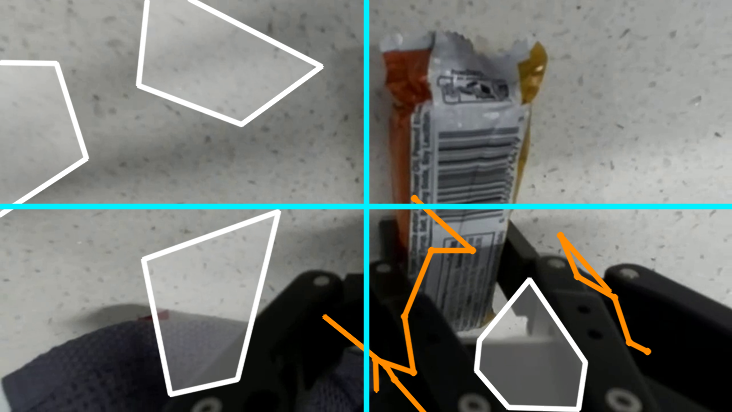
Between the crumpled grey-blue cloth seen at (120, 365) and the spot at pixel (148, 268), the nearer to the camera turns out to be the crumpled grey-blue cloth seen at (120, 365).
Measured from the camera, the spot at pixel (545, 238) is 7.0 inches away.
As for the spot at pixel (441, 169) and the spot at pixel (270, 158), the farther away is the spot at pixel (270, 158).
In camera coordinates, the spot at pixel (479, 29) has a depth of 5.1 inches.
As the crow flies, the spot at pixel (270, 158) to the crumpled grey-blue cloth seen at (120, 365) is 3.7 inches.
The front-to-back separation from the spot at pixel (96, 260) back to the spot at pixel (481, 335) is 1.3 inches.
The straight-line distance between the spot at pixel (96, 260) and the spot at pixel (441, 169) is 5.8 inches.
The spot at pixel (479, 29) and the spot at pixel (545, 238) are 3.6 inches apart.
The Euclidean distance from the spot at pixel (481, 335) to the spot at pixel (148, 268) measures 6.2 inches.
